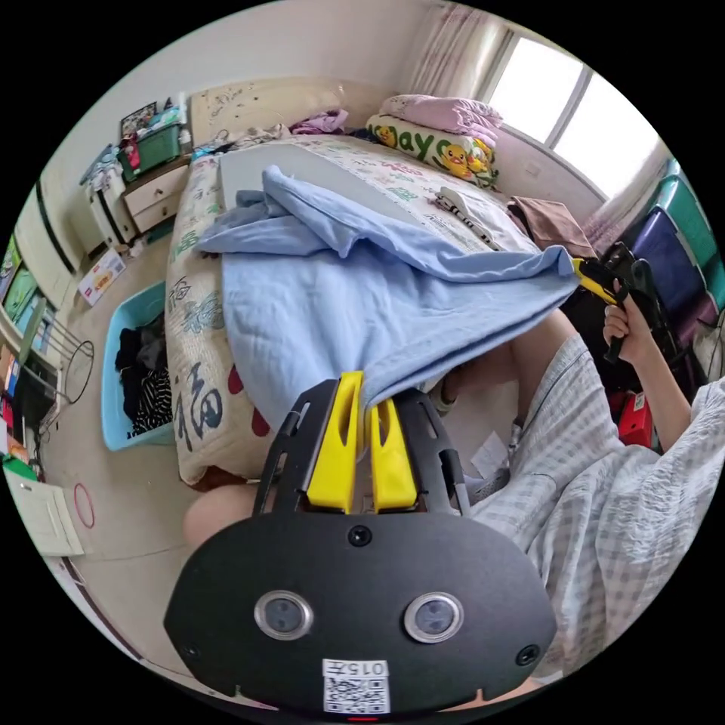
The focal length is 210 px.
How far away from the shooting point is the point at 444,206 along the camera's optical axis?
22.54 inches

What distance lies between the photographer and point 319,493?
0.203 ft

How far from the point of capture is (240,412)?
217 mm

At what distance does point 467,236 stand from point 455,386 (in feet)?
1.666

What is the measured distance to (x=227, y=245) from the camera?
0.923 feet

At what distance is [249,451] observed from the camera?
0.744ft

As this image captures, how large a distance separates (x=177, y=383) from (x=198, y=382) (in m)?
0.053

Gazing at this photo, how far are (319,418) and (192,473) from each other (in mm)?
298

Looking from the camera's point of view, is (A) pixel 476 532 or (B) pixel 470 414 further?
(B) pixel 470 414

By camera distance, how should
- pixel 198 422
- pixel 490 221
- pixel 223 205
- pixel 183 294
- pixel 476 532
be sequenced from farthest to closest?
pixel 490 221, pixel 223 205, pixel 183 294, pixel 198 422, pixel 476 532

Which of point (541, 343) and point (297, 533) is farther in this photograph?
point (541, 343)

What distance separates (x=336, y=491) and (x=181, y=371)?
0.298 m

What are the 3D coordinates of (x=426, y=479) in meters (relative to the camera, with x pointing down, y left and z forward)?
(0.037, -0.021, 0.065)

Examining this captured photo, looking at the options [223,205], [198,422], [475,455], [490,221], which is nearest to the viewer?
[198,422]

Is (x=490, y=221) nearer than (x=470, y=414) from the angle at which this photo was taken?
Yes

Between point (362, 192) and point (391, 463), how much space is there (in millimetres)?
659

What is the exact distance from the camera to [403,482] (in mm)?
65

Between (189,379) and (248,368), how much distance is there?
0.326 feet

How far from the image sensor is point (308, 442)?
0.255 feet

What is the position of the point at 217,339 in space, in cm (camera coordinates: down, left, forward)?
(-4.3, 20.5, 25.3)

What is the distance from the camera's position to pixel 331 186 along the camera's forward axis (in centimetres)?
46.6

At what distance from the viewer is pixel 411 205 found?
0.524 m

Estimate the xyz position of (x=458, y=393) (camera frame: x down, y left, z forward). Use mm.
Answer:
(90, -365, 784)
